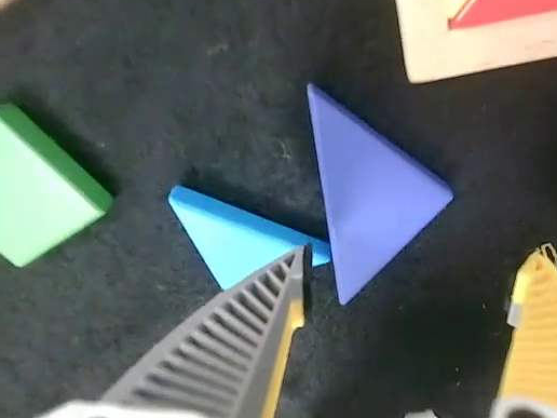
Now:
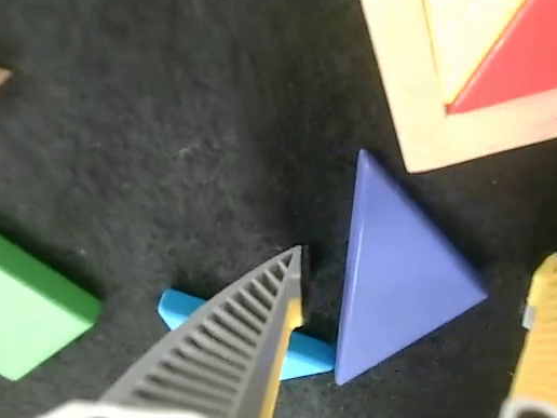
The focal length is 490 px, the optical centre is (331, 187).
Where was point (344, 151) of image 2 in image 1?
[355, 61]
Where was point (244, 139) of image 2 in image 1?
[266, 42]
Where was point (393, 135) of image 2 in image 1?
[400, 51]
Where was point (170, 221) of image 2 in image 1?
[189, 119]
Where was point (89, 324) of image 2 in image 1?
[100, 212]
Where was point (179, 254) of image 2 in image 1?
[193, 153]
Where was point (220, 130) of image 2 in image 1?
[246, 31]
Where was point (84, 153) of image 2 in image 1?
[119, 43]
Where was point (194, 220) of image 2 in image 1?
[212, 120]
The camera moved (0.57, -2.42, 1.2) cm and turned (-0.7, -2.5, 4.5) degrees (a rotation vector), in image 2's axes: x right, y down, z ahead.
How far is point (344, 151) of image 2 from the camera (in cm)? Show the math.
Match in image 1: (355, 61)
Lens distortion: small
Corrected for the turn = (355, 61) rotated by (0.7, 2.5, -4.5) degrees = (366, 52)
Disparity in y = 52 − 151 = -99 px
Pixels from centre = 52 − 187 = -135 px
Depth = (focal length × move down − pixels from centre × move ahead) ÷ disparity = (490 × (-2.42) − (-135) × 1.2) ÷ (-99) = (-1185.8 − (-162)) ÷ (-99) = -1023.8 ÷ (-99) = 10.3 cm
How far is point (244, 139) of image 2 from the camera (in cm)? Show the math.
Match in image 1: (266, 42)
Lens distortion: small
Corrected for the turn = (266, 42) rotated by (0.7, 2.5, -4.5) degrees = (276, 41)
Disparity in y = 41 − 139 = -98 px
Pixels from centre = 41 − 187 = -146 px
Depth = (focal length × move down − pixels from centre × move ahead) ÷ disparity = (490 × (-2.42) − (-146) × 1.2) ÷ (-98) = (-1185.8 − (-175.2)) ÷ (-98) = -1010.6 ÷ (-98) = 10.3 cm
